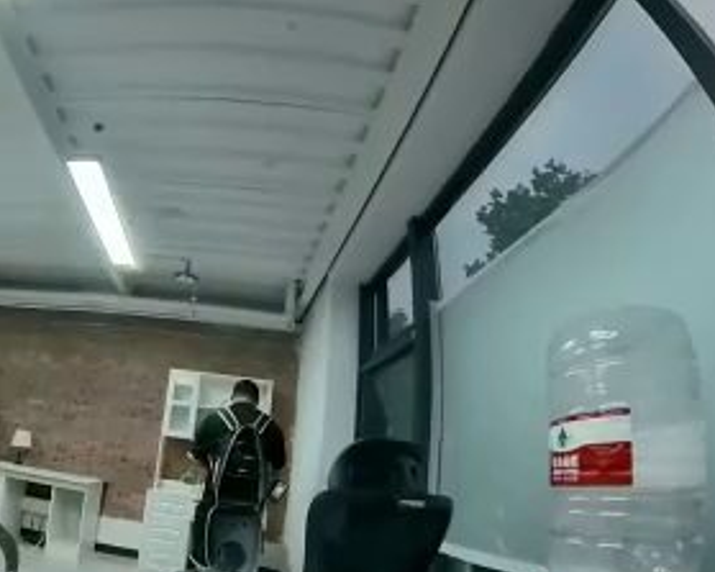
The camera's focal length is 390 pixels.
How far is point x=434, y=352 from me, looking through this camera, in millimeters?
2069 mm
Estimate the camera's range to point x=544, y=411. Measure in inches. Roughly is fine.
52 in
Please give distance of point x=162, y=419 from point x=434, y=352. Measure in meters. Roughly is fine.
2.37 m
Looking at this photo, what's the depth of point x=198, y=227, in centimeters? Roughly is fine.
280 cm
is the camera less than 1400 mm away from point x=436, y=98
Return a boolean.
false
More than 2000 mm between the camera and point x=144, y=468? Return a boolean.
true
